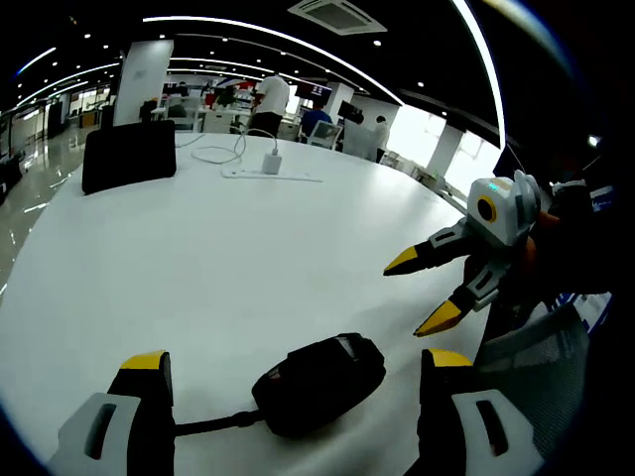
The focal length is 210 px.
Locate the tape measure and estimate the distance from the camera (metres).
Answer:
(319,382), 0.092 metres

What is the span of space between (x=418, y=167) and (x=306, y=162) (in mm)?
5193

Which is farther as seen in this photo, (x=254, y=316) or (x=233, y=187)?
(x=233, y=187)

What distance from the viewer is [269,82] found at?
199.1 cm

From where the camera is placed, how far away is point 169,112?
186.3cm

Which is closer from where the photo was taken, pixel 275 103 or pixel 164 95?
pixel 275 103

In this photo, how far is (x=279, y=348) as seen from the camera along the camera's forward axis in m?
0.179

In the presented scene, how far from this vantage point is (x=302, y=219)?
0.381 m

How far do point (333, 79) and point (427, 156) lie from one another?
3680 millimetres

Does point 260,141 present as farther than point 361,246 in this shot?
Yes

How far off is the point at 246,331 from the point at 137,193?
0.336 m

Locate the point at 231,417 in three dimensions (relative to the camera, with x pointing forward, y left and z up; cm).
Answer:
(11.3, 5.4, -12.4)

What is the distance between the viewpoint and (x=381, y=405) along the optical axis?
0.496 feet

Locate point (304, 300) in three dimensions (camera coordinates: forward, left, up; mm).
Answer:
(233, 1, -56)

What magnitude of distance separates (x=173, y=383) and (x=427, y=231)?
2.261ft

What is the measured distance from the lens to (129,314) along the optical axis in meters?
0.143

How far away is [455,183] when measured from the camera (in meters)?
4.020

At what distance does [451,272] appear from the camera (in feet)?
1.373
